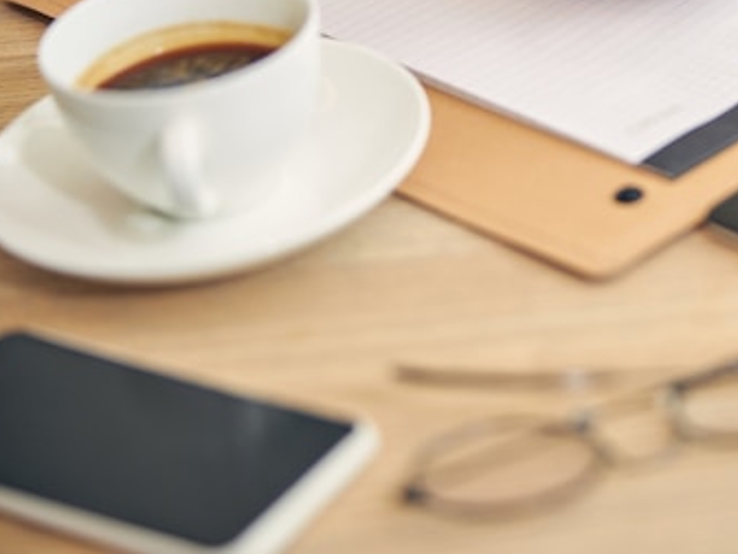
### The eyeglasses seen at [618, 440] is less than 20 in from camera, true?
No

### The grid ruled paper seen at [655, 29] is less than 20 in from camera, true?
No

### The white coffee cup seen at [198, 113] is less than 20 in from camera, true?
No

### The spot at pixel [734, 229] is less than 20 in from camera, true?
No

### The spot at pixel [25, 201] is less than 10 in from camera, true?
No

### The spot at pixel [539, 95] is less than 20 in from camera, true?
No

